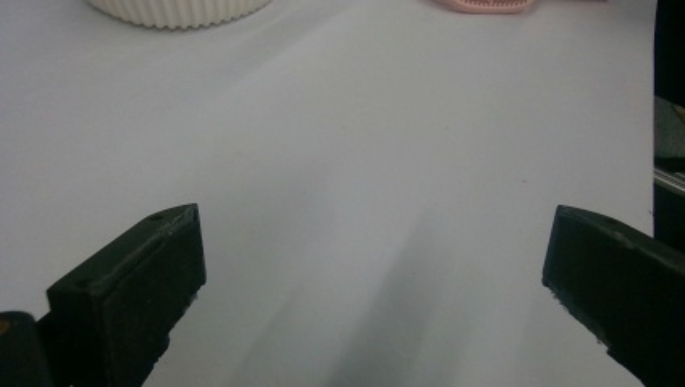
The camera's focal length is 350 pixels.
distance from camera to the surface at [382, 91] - 9 inches
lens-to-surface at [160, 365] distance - 5 inches
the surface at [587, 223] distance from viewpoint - 3 inches
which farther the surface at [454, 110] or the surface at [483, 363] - the surface at [454, 110]
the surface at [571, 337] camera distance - 6 inches
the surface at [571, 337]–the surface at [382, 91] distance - 7 inches
